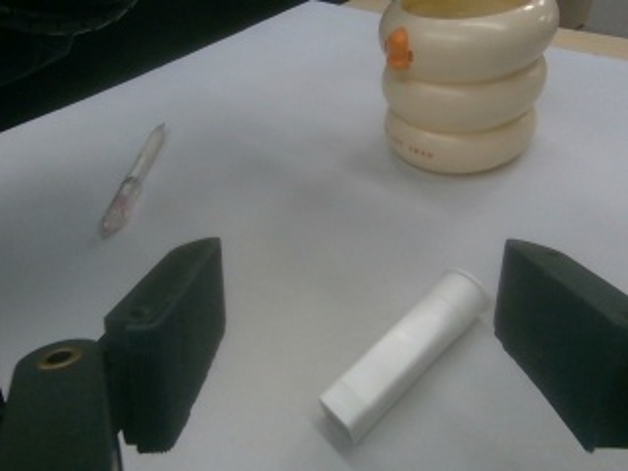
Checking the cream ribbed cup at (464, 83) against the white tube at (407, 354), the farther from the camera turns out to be the cream ribbed cup.
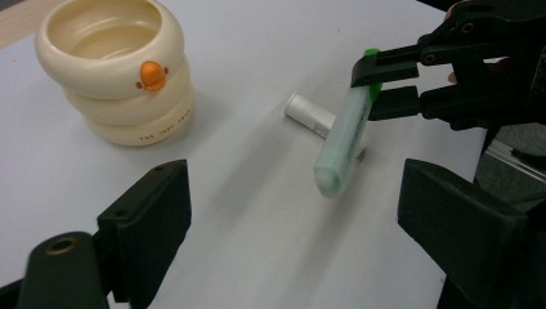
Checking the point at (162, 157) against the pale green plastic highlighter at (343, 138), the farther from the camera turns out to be the point at (162, 157).
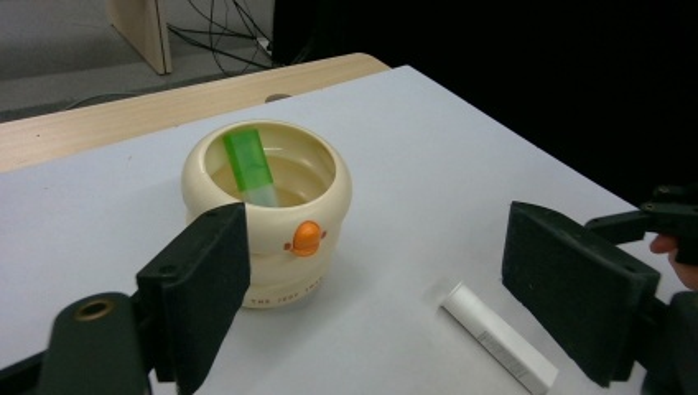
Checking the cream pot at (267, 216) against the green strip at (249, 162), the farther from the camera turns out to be the green strip.
